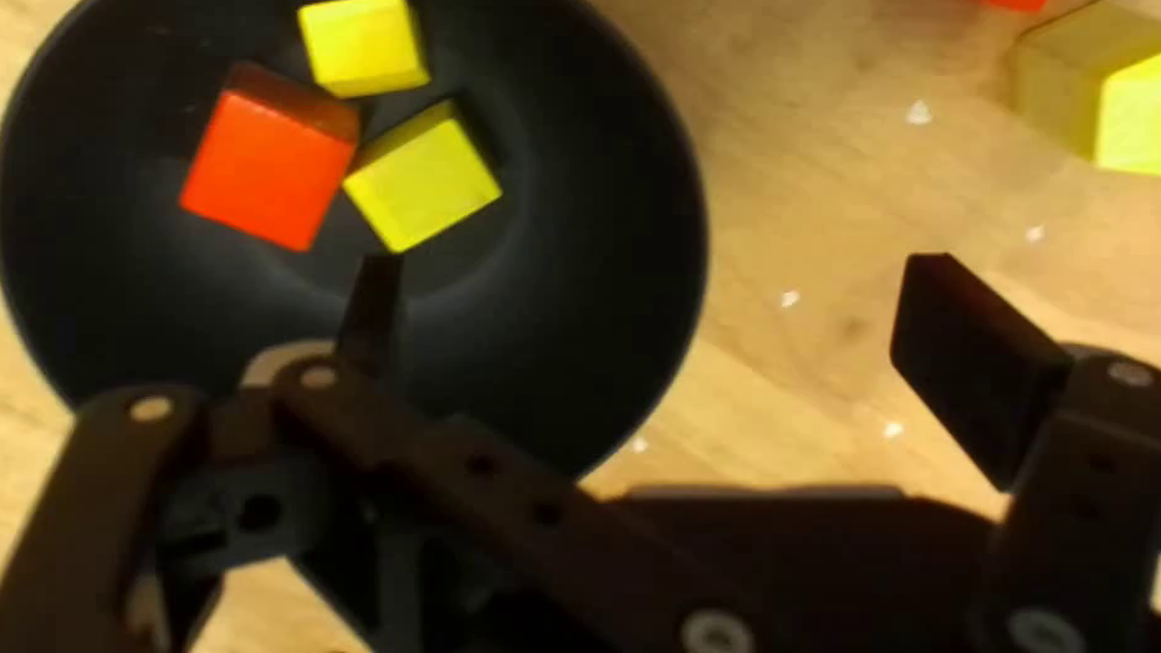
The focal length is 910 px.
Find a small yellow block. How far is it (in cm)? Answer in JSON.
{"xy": [364, 42], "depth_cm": 23.8}
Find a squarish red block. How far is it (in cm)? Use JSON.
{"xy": [271, 161], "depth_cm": 24.2}
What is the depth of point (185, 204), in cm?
24.5
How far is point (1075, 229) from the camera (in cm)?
29.8
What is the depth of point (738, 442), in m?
0.332
